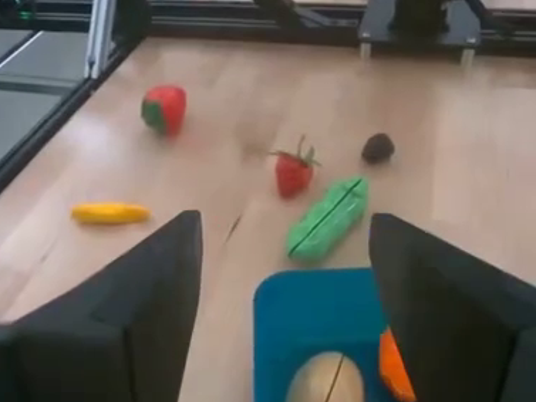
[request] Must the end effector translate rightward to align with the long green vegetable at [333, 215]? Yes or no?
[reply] Yes.
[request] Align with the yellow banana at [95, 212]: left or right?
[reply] Left.
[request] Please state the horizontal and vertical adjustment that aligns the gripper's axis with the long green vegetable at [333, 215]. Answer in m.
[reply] 0.055 m to the right, 0.091 m down.
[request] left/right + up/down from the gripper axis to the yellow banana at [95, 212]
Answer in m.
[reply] 0.130 m to the left, 0.112 m down.
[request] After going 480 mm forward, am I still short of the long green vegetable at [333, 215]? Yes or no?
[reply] No.
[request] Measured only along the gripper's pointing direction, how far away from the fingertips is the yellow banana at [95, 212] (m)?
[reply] Around 0.250 m.
